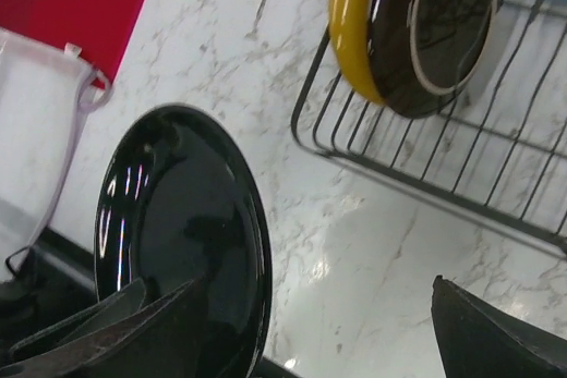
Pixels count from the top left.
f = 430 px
How does the dish rack at <557, 160> compare with the black dish at <179, 217> in distance from the camera? Pick closer or farther.
(A) farther
(B) closer
A
where is the dish rack at <557, 160> relative to the yellow plate at <349, 5> in camera left/right, up/down, forward/back terms?
(A) 19 centimeters right / 10 centimeters up / 7 centimeters forward
(B) 19 centimeters right / 10 centimeters down / 7 centimeters forward
(C) 19 centimeters left / 10 centimeters down / 7 centimeters forward
(D) 19 centimeters left / 10 centimeters up / 7 centimeters forward
B
Hey, the gripper's getting a bit close to the black dish at <179, 217> — which way should it scoot sideways to line up?
(A) left
(B) right
A
vertically in the picture, does the dish rack at <557, 160> go down or up to reach the black dish at <179, 217>?
(A) up
(B) down
B
